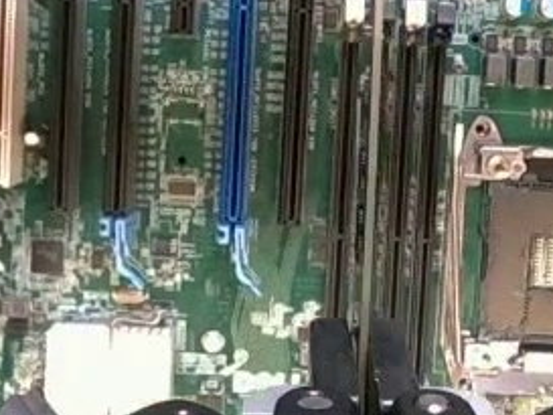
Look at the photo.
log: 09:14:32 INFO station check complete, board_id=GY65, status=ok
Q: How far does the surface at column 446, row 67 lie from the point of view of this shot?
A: Roughly 27.9 centimetres
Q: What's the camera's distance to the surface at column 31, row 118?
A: Roughly 28.1 centimetres
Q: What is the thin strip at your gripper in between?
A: Your question's strip is between my two black fingers.
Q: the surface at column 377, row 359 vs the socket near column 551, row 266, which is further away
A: The socket near column 551, row 266
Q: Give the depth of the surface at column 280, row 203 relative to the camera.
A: Roughly 27.6 centimetres
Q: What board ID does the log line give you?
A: GY65
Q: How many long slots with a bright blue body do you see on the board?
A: There is one long bright blue slot.
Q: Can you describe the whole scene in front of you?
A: I am looking down at a green computer circuit board with long dark slots and a bright blue slot running up and down it. Part of a metal-framed processor socket shows on the right. My gripper is at the bottom edge, with a thin upright strip between its dark fingers.
